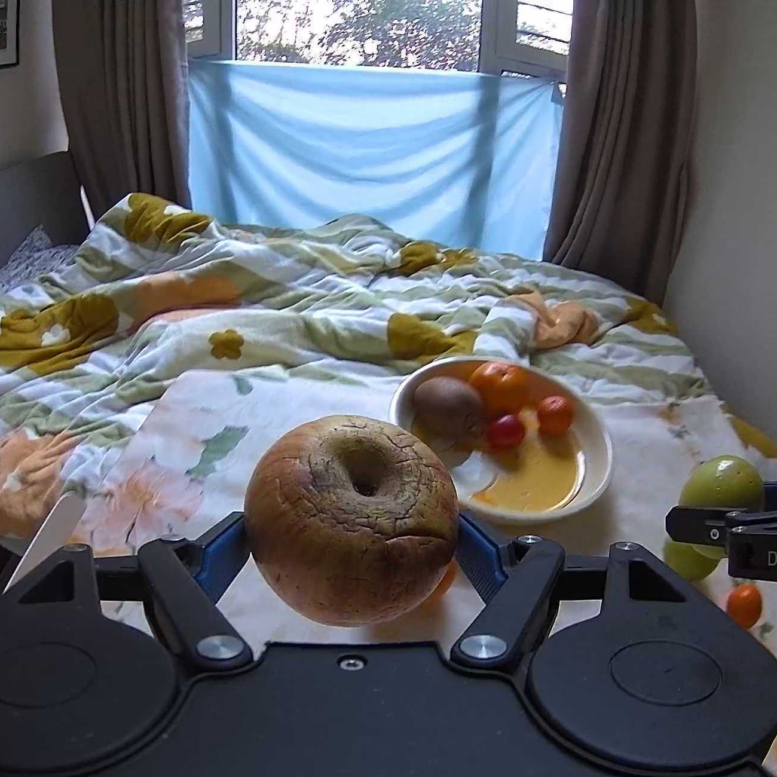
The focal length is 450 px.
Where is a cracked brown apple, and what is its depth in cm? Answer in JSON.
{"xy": [350, 502], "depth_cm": 10.9}
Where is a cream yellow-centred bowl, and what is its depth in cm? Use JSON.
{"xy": [596, 459], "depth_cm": 33.9}
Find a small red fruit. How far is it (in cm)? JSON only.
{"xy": [506, 433], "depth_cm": 35.9}
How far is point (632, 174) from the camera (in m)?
1.046
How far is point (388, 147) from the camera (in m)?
1.296
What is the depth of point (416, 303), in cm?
97.5
